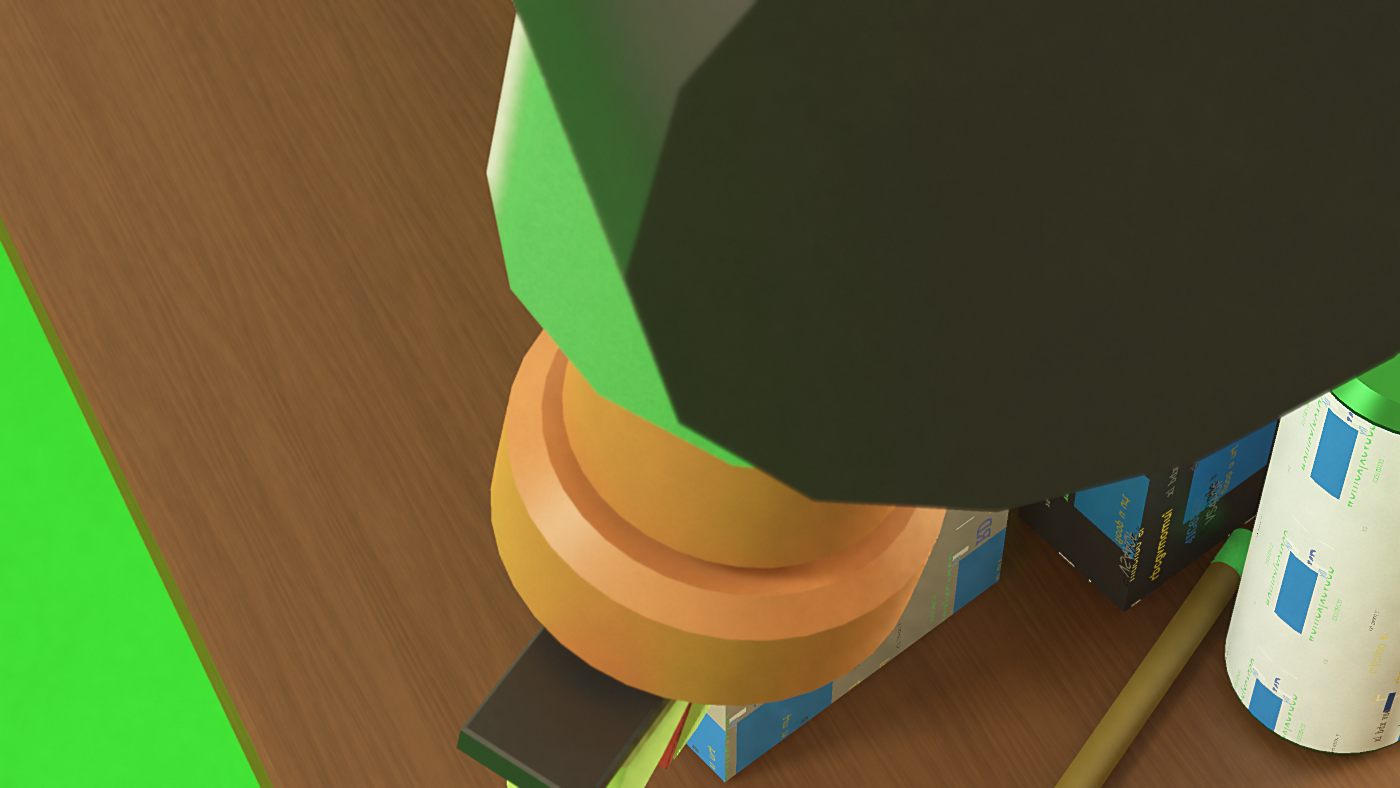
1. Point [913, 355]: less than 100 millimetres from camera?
No
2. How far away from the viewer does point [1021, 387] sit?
284 millimetres
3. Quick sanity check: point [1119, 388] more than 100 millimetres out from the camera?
Yes
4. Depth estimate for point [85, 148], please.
851 millimetres
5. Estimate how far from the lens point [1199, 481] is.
725 millimetres
